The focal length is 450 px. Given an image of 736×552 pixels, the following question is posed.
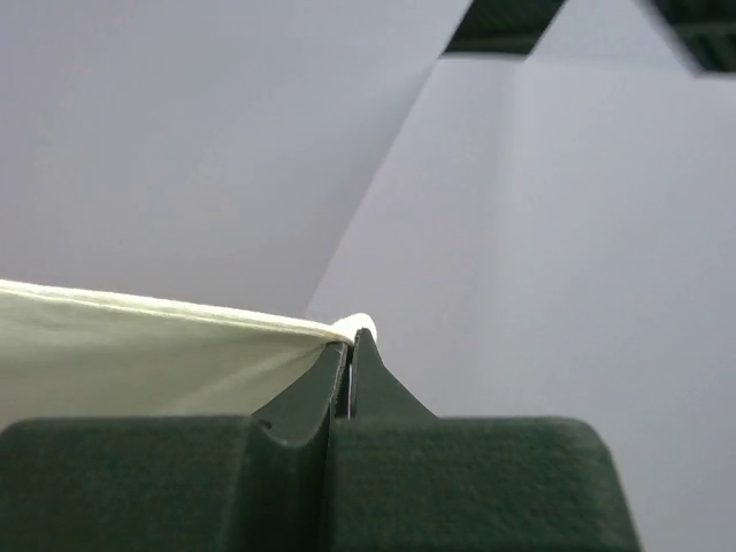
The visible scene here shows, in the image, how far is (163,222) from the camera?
69.1cm

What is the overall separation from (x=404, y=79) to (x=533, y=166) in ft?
1.045

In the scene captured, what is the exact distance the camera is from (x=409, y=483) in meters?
0.031

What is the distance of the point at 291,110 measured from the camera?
68.8 cm

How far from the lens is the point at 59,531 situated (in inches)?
1.17

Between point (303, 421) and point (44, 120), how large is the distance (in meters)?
0.698

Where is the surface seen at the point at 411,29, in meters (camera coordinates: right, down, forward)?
(0.062, -0.388, 0.698)

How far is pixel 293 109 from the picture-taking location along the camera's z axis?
68.9 cm

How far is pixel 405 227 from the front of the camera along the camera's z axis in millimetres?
669

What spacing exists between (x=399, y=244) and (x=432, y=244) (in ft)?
0.233

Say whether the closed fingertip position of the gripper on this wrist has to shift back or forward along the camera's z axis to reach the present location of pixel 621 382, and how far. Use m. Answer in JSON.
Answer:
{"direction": "forward", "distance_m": 0.211}

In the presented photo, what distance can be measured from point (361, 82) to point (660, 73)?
419 millimetres

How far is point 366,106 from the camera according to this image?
28.53 inches

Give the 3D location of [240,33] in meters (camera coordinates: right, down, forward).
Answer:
(-0.181, -0.340, 0.622)

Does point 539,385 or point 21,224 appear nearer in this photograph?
point 539,385

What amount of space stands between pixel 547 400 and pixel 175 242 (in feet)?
1.911

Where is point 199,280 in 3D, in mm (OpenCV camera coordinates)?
(-285, 3, 748)

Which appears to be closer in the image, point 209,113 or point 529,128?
point 529,128

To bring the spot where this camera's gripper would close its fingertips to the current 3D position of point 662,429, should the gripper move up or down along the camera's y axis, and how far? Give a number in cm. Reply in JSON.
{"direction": "down", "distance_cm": 9.1}

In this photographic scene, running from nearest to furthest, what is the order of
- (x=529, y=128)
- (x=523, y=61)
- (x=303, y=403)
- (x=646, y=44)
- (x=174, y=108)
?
(x=303, y=403) < (x=529, y=128) < (x=523, y=61) < (x=174, y=108) < (x=646, y=44)

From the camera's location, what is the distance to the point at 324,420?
0.250 ft

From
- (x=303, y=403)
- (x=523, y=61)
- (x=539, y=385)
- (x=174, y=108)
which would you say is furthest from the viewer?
(x=174, y=108)

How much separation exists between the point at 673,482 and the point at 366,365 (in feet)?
1.052

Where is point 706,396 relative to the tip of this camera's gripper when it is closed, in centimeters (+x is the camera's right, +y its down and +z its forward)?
(24.4, 6.4, 16.7)

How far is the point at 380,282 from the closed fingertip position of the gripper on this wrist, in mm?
528

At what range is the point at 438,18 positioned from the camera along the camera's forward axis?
705 mm

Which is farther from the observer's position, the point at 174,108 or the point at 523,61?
the point at 174,108
